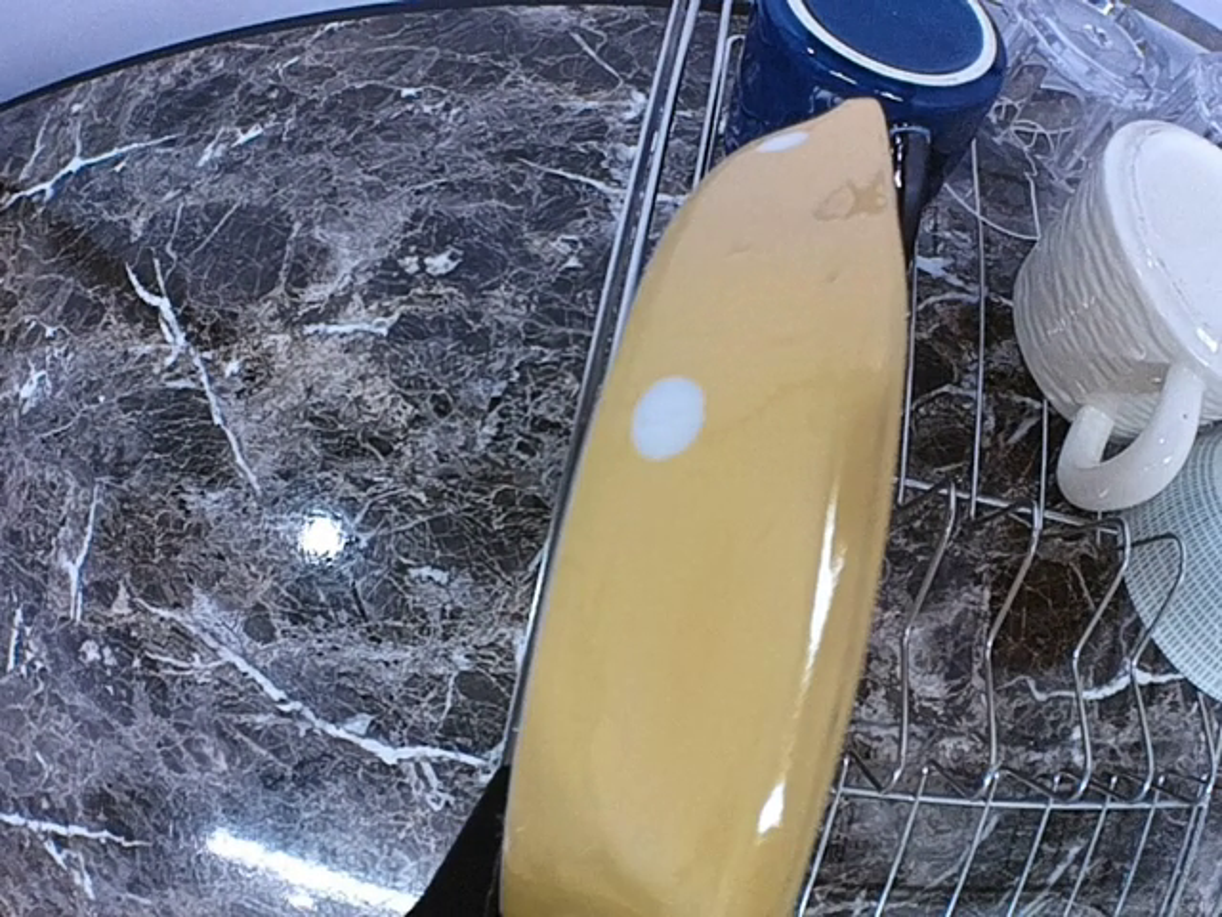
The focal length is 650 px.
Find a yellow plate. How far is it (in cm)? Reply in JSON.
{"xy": [707, 619], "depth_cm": 5.5}
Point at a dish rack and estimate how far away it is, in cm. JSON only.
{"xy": [1028, 768], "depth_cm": 20.7}
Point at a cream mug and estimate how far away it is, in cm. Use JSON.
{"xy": [1117, 291], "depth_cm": 14.4}
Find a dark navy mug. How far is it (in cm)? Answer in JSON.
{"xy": [927, 58], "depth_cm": 14.7}
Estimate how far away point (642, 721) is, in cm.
5.5
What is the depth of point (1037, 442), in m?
0.23
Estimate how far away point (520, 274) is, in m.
0.26
